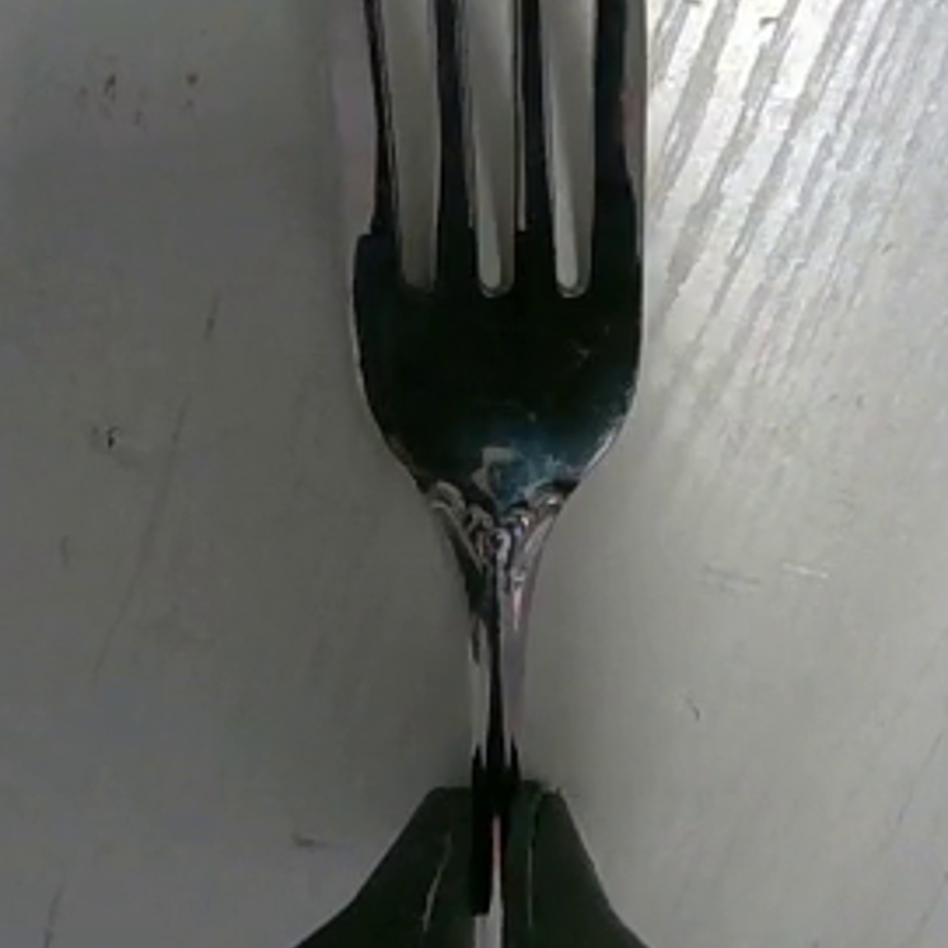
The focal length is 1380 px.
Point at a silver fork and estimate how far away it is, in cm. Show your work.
Pixel: (501, 386)
Opposite edges: (356, 359), (640, 354)
Apparent span = √((640 - 356)² + (359 - 354)²) = 284 px
Actual span ≈ 2.5 cm
Depth = focal length × actual span / apparent span = 1380 × 2.5 / 284 = 12.1 cm
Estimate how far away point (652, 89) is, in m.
0.117
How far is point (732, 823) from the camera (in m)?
0.150
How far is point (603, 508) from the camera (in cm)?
13.4
